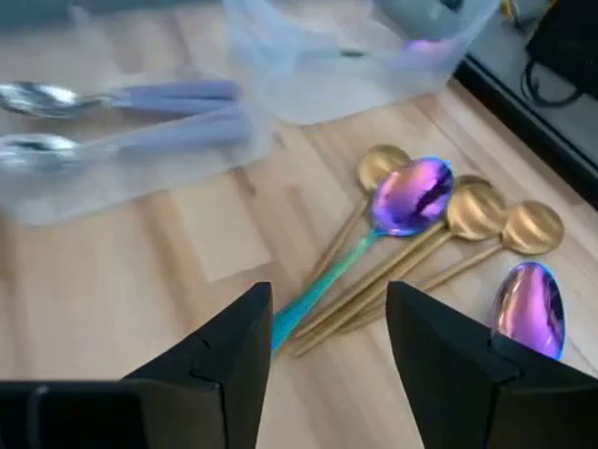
ok so pixel (198, 299) and pixel (167, 201), which one is further away from the camera in this shot
Of pixel (198, 299) and pixel (167, 201), the one with the larger depth is pixel (167, 201).

Find the distance between pixel (346, 430) and the camera.
The z-distance from the camera to pixel (346, 430) is 0.194 m.

What depth would a depth sensor at the camera report for pixel (295, 193)?
The camera's distance to pixel (295, 193) comes out to 0.279 m.

distance from camera to pixel (383, 149)?
Seen from the camera, pixel (383, 149) lies at a depth of 0.293 m.

